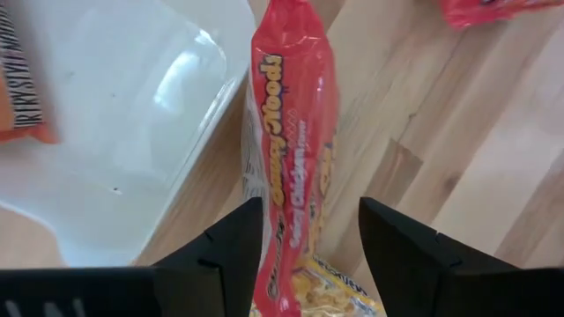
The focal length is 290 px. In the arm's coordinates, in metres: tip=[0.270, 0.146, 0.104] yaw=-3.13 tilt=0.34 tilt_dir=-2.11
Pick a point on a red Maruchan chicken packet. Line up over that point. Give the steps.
Red Maruchan chicken packet: at (22, 123)
Where the gripper would land: (305, 206)
Error right in the image ≈ -0.143 m
Error up in the image ≈ 0.038 m
Image right, in the arm's axes = (cos(yaw), sin(yaw)) = (cos(-3.13), sin(-3.13)) = (-1.000, -0.012)
Image up, in the arm's axes = (-sin(yaw), cos(yaw)) = (0.012, -1.000)
Move = error right × image right + error up × image up = -0.143 × (-1.000, -0.012) + 0.038 × (0.012, -1.000) = (0.143, -0.036) m
Goal = tip + move = (0.270, 0.146) + (0.143, -0.036) = (0.413, 0.110) m
Length of the move = √(0.143² + (-0.036)²) = 0.147 m
Lined up to begin with (within 0.02 m)? 0.147 ≥ 0.02, so no
